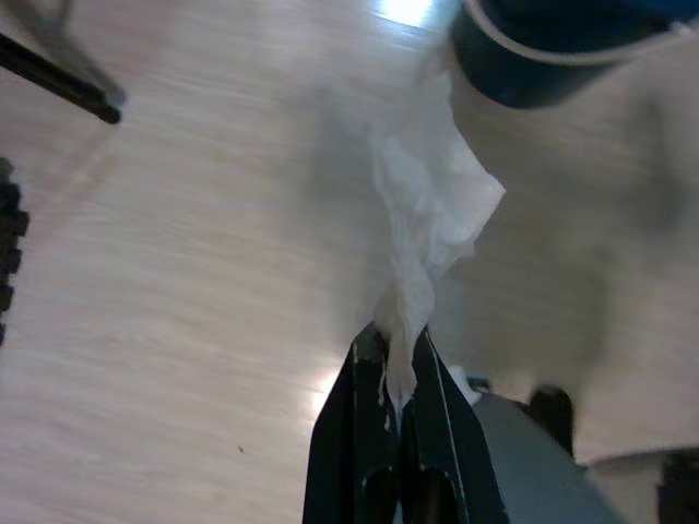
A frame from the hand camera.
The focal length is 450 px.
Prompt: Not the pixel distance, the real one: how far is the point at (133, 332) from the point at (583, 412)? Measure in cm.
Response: Close to 62.5 cm.

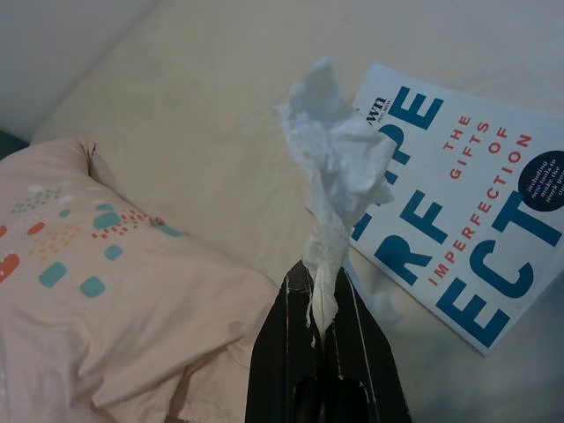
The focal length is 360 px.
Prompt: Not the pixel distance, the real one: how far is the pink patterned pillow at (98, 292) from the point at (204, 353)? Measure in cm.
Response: Close to 10.7 cm.

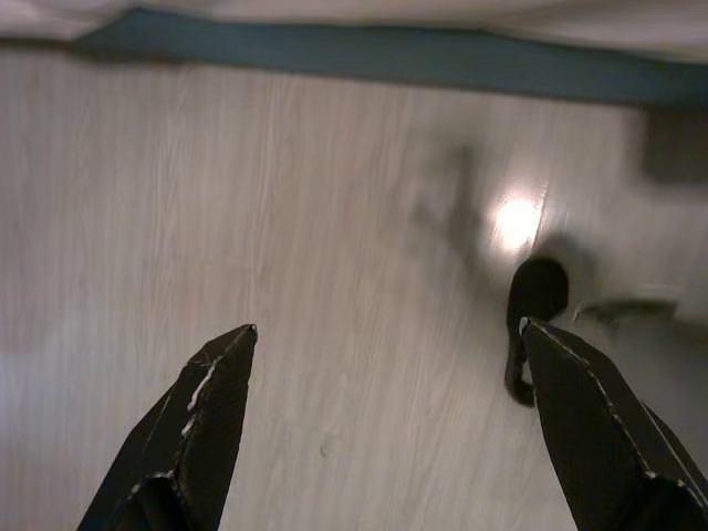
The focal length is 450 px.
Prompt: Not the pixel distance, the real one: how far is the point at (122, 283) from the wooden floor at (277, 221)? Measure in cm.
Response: Close to 31.5 cm.

